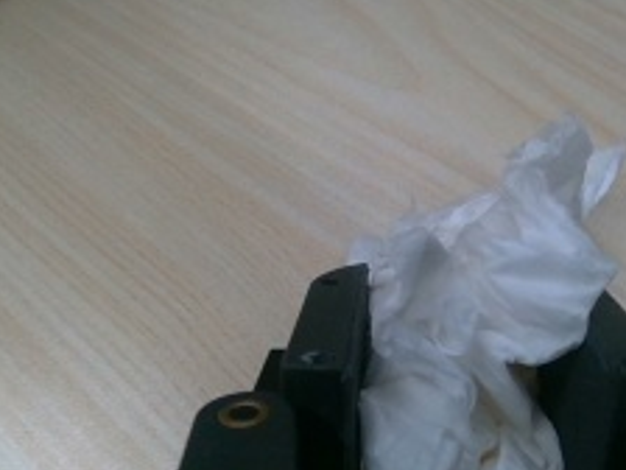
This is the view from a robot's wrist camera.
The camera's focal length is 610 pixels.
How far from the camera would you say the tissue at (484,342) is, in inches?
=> ~3.3 inches
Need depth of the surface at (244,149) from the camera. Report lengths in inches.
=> ~6.0 inches
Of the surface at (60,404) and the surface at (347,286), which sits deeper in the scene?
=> The surface at (60,404)
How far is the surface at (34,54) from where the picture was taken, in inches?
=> ~6.9 inches
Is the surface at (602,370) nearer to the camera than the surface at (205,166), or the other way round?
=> The surface at (602,370)
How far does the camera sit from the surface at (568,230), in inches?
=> ~3.3 inches
